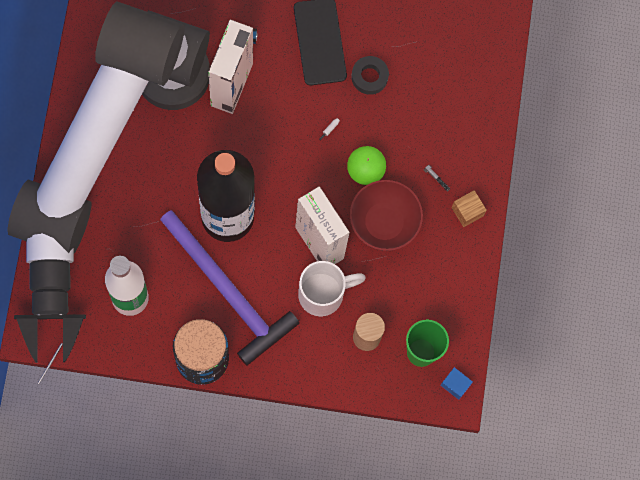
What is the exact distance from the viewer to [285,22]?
2.978 metres

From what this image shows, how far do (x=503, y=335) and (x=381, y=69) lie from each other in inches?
31.16

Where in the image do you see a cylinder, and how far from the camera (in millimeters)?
[368, 331], 2765 millimeters

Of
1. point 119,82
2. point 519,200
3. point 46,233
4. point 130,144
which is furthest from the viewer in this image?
point 519,200

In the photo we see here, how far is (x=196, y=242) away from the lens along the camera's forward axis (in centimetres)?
285.5

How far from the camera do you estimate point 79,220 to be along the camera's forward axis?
8.974 feet

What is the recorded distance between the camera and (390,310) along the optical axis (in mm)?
2862

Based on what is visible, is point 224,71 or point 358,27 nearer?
point 224,71

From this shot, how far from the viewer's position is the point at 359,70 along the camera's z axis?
294.2 cm

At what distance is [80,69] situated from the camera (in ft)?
9.657

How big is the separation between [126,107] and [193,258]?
354mm

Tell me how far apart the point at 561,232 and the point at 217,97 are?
985 mm

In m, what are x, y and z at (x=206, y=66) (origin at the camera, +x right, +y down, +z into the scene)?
(-0.190, -0.291, 2.916)

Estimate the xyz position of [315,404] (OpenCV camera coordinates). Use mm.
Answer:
(-7, 266, 2819)

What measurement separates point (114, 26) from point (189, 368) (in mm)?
551

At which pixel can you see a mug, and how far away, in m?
(324, 287), 2.863 m

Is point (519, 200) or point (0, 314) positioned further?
point (519, 200)

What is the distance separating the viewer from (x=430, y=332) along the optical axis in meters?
2.803

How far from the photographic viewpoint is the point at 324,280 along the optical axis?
112.84 inches
